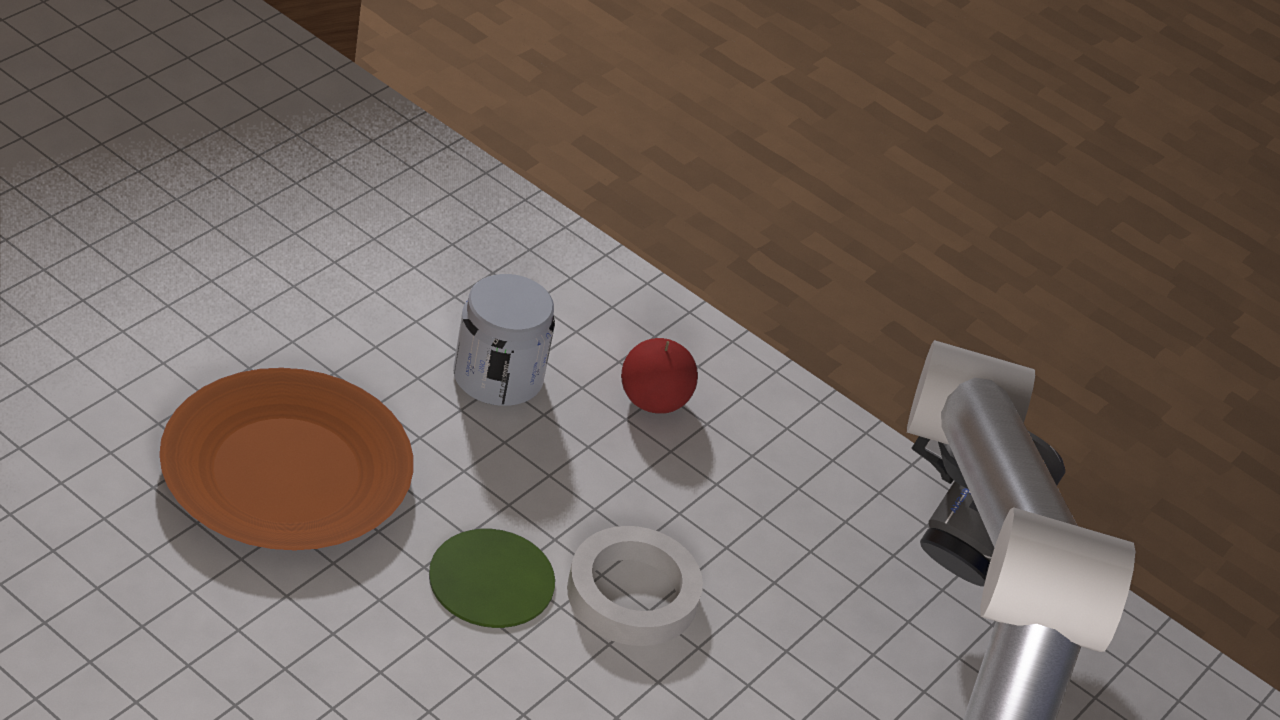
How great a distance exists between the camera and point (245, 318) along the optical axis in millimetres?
2096

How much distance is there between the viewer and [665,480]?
2039 millimetres

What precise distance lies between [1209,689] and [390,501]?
710 mm

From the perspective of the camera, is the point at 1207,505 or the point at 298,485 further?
the point at 1207,505

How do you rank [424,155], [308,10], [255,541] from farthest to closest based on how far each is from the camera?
[308,10]
[424,155]
[255,541]

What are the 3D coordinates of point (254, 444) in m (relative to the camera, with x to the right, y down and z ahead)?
(-0.328, 0.072, 1.980)

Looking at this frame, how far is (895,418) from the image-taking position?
3206 mm

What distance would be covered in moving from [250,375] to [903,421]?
1382mm

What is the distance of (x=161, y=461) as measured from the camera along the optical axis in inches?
75.76

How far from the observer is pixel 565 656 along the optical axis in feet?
6.153

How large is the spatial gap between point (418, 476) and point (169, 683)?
30.5 centimetres

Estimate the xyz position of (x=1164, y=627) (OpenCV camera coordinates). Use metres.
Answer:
(0.455, 0.232, 2.014)

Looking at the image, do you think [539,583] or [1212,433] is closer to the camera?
[539,583]

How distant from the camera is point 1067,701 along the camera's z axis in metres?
1.933

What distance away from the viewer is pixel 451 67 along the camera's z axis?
3615 millimetres

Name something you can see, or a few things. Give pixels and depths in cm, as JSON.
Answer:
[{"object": "jar", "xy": [504, 340], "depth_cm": 201.3}]

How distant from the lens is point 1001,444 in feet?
5.171

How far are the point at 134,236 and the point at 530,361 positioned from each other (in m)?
0.406
